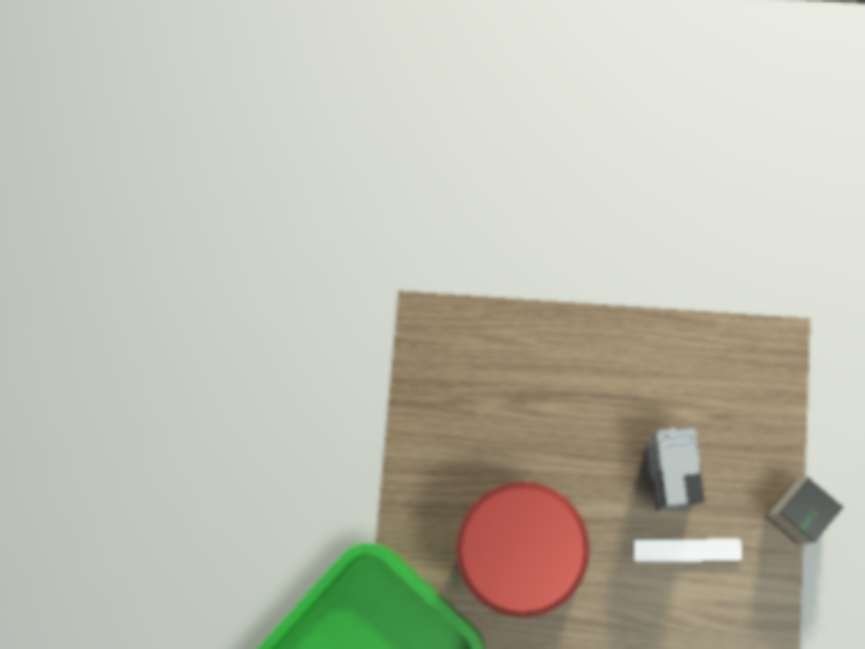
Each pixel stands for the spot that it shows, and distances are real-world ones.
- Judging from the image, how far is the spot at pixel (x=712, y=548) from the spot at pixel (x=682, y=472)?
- 0.092 m.
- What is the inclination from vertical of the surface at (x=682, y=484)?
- 90°.
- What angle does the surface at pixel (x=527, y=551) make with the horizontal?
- 0°.
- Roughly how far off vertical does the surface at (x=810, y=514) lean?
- 90°.
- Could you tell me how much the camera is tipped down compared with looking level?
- 79°.
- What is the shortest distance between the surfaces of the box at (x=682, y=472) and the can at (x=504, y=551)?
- 0.047 m.
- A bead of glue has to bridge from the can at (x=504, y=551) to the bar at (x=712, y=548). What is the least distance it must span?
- 0.030 m.
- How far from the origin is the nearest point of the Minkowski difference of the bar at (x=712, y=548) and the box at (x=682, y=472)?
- 0.018 m.
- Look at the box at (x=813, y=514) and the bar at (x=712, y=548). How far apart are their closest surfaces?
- 0.022 m.
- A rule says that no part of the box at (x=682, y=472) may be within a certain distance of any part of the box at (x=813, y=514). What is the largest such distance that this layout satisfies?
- 0.045 m.
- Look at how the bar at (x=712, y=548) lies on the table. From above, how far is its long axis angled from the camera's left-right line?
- 0°.
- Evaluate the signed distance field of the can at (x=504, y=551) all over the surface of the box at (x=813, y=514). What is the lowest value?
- 0.113 m.
